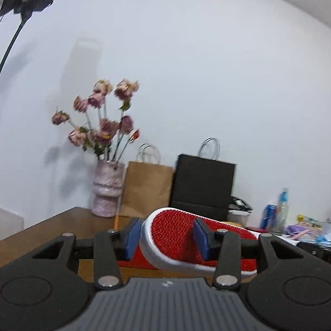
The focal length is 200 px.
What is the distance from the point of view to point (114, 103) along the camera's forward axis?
94.1 cm

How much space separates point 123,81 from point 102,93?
12.4cm

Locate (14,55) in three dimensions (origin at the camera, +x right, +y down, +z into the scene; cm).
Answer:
(-102.0, -75.8, 92.8)

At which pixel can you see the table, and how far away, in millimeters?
(20, 243), 365 millimeters

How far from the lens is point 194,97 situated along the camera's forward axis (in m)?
0.95

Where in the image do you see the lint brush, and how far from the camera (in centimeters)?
(177,235), 13.7 centimeters

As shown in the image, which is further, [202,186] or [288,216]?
[288,216]

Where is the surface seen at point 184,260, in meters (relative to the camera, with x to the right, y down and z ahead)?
(0.013, 0.064, 0.125)

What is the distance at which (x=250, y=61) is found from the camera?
0.98 m

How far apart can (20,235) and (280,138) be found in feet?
3.91

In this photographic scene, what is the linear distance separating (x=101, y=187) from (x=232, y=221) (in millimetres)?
580

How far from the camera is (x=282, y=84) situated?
0.98 metres

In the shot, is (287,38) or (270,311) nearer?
(270,311)

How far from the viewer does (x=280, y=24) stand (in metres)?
1.01

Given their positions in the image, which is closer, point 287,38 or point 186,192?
point 186,192

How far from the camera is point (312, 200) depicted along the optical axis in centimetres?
95.5

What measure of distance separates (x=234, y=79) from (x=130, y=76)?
1.783ft

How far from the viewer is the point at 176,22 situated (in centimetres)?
97.3

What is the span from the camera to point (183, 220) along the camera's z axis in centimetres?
14.8
